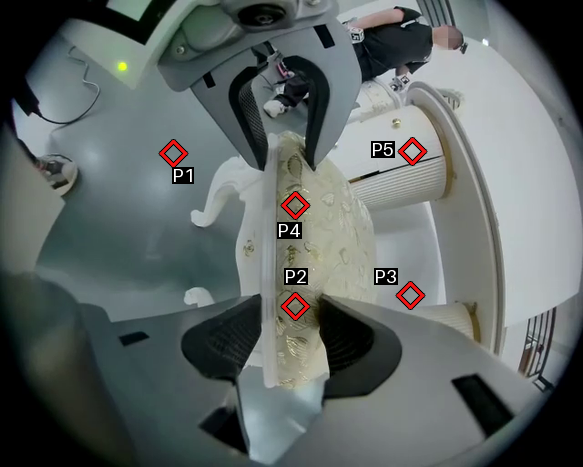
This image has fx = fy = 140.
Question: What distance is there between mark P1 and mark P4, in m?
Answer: 0.596

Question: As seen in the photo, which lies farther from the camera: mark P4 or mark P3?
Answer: mark P3

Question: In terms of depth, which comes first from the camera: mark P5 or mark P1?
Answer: mark P5

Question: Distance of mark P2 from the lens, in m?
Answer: 0.100

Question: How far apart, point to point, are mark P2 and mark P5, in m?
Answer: 0.538

